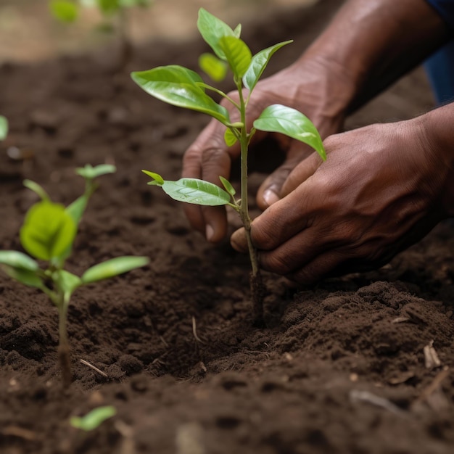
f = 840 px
Question: Exceeds 4.1 centimeters in width: the green leaf at 180,89?
Answer: no

Question: I'm wondering how far the green leaf at 180,89 is from the blurred green plant at 93,418. A rough figure will do.
Answer: 22 centimeters

Question: Hey, how wide's the small sprout at 236,132? A rough figure will do.
Answer: 11 centimeters

Question: The blurred green plant at 93,418 — how wide is it in reality? A rough figure will do.
Answer: 1 centimeter

Question: Measure how far the small sprout at 236,132 and the small twig on soil at 94,368 are from each other. A rough figure will do.
Answer: 20 centimeters

Question: Which has the bigger maximum extent, the small sprout at 236,132 or the small twig on soil at 94,368?
Answer: the small sprout

Question: the green leaf at 180,89 vs the blurred green plant at 93,418, which is further away
Answer: the green leaf

